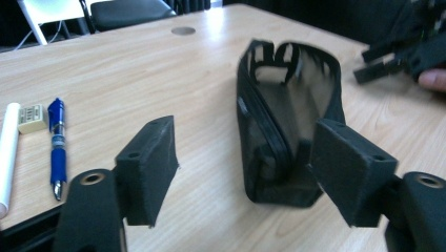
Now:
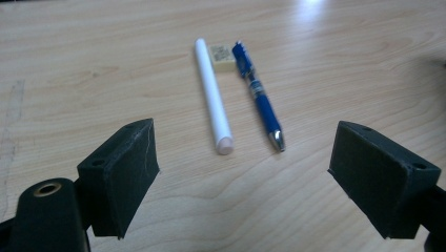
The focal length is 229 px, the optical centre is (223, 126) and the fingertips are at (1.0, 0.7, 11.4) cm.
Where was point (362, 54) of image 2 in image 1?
[183, 85]
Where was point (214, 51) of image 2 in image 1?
[21, 114]
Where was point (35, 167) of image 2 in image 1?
out of view
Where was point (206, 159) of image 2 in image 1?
out of view
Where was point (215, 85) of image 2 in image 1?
[8, 149]
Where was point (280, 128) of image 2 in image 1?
[65, 178]
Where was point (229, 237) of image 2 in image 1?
out of view
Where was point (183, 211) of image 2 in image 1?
out of view
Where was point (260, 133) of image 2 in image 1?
[49, 187]
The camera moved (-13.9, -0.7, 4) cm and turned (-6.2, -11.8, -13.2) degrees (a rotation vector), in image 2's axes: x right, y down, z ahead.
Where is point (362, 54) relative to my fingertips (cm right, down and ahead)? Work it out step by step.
Same point in image 1: (183, 85)
Lens distortion: small
Without the rotation = (183, 85) rotated by (6.2, 11.8, 13.2) degrees = (243, 57)
Shift in x = 243 - 362 = -119 px
Pixels from centre = 243 - 223 = 20 px
Depth = (focal length * move right - pixels from centre * move ahead) / shift = (229 * (-13.9) - 20 * 4) / (-119) = (-3183.1 - 80) / (-119) = -3263.1 / (-119) = 27.4 cm
Right of the camera: about 16.8 cm
Down from the camera: about -8.8 cm
Offset = (right, down, depth) - fingertips = (16.8, -8.8, 27.4) - (1.0, 0.7, 11.4) = (15.8, -9.5, 16.0) cm
Between the fingers? no
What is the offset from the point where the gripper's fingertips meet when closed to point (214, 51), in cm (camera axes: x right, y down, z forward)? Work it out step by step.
Same point in image 1: (21, 114)
Lens distortion: small
Without the rotation = (21, 114) rotated by (6.2, 11.8, 13.2) degrees = (99, 57)
Shift in x = 99 - 214 = -115 px
Pixels from centre = 99 - 223 = -124 px
Depth = (focal length * move right - pixels from centre * move ahead) / shift = (229 * (-13.9) - (-124) * 4) / (-115) = (-3183.1 - (-496)) / (-115) = -2687.1 / (-115) = 23.4 cm
Right of the camera = (x - centre x) * depth / focal length = (214 - 223) * 23.4 / 229 = -0.9 cm
Down from the camera = (y - centre y) * depth / focal length = (51 - 126) * 23.4 / 229 = -7.7 cm
Offset = (right, down, depth) - fingertips = (-0.9, -7.7, 23.4) - (1.0, 0.7, 11.4) = (-1.9, -8.4, 12.0) cm
Between the fingers? no
